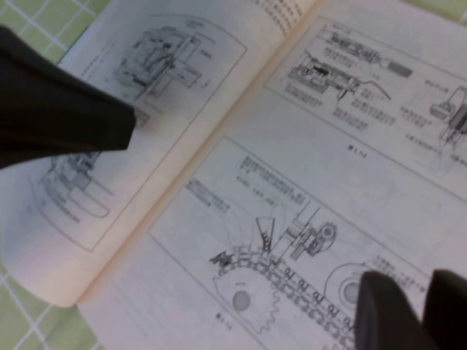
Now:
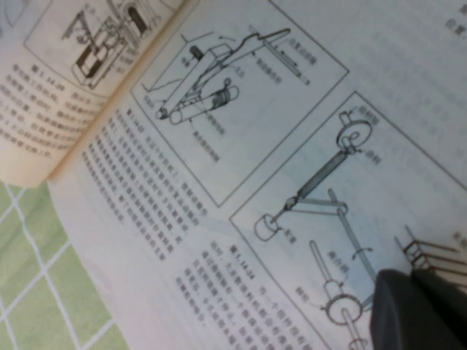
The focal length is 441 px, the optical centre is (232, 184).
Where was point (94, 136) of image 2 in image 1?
[121, 264]
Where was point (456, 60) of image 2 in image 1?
[356, 201]
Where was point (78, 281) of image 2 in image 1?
out of view
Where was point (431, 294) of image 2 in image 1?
on the gripper
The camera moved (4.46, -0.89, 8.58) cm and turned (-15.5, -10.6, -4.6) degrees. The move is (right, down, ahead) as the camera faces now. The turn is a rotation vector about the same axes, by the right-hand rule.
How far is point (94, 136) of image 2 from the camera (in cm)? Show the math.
Match in image 1: (121, 264)
Lens distortion: small
Corrected for the turn = (121, 264) rotated by (15.5, 10.6, 4.6) degrees = (205, 137)
Parallax in x = 205 - 94 = 111 px
Pixels from centre = 205 - 232 = -27 px
Depth = (focal length * move right - pixels from centre * move ahead) / parallax = (441 * 4.46 - (-27) * 8.58) / 111 = (1966.86 - (-231.66)) / 111 = 2198.52 / 111 = 19.8 cm
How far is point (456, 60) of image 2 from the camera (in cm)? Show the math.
Match in image 1: (356, 201)
Lens distortion: small
Corrected for the turn = (356, 201) rotated by (15.5, 10.6, 4.6) degrees = (458, 91)
Parallax in y = 91 - 60 = 31 px
Pixels from centre = 91 - 184 = -93 px
Depth = (focal length * move down - pixels from centre * move ahead) / parallax = (441 * (-0.89) - (-93) * 8.58) / 31 = (-392.49 - (-797.94)) / 31 = 405.45 / 31 = 13.1 cm
